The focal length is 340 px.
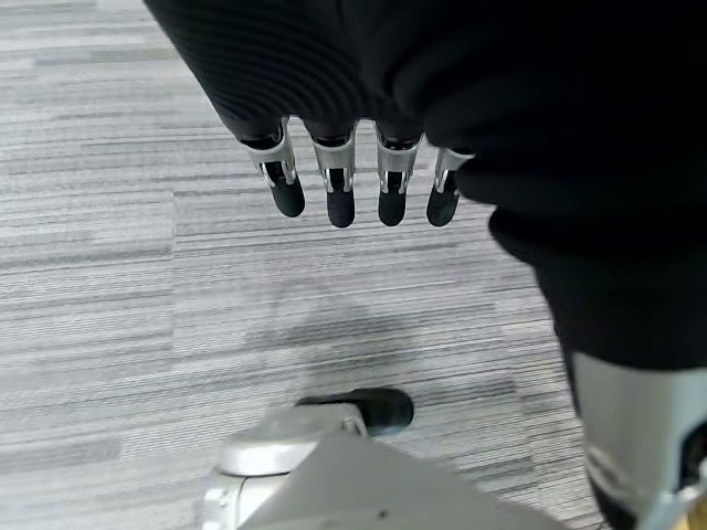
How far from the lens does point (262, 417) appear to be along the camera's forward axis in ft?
1.606

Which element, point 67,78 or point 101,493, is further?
point 67,78

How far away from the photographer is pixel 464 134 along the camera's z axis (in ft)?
0.206

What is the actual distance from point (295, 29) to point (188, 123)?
0.649 meters

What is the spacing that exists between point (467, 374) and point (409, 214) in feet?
0.919

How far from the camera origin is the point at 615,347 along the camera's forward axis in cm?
6.3

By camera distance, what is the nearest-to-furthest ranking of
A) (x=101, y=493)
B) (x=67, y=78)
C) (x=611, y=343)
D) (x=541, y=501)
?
(x=611, y=343)
(x=101, y=493)
(x=541, y=501)
(x=67, y=78)

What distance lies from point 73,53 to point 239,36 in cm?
82.0

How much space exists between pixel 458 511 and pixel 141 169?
64.9 centimetres

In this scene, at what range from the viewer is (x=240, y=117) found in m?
0.097

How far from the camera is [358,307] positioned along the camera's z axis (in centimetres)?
54.5

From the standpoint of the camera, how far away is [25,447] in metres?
0.454

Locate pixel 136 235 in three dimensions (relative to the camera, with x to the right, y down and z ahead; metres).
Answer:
(-0.347, -0.076, 0.536)

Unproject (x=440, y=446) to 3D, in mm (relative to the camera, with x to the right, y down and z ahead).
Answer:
(116, 237, 508)

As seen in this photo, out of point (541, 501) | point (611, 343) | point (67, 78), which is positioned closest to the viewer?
point (611, 343)

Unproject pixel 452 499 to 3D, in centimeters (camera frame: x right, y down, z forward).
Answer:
(3.6, 8.5, 13.8)

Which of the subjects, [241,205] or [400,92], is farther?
[241,205]

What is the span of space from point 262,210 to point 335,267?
0.154 metres

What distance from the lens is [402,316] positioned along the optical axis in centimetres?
55.0

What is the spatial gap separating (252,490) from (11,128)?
72.6cm

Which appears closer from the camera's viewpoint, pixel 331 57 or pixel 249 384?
pixel 331 57

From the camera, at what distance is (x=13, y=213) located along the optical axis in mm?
525

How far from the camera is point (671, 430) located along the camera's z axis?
0.065 metres
